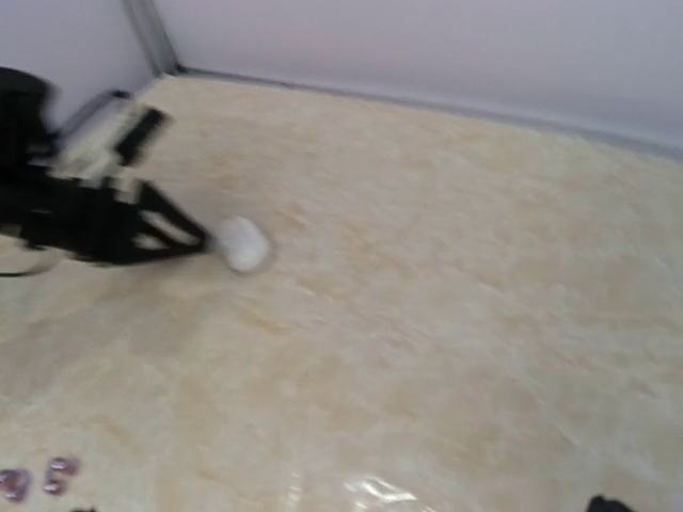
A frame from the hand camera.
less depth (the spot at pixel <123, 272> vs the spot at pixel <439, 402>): the spot at pixel <439, 402>
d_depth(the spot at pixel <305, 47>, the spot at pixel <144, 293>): 21.2 cm
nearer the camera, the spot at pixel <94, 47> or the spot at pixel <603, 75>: the spot at pixel <603, 75>
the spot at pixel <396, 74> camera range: 66.1 cm
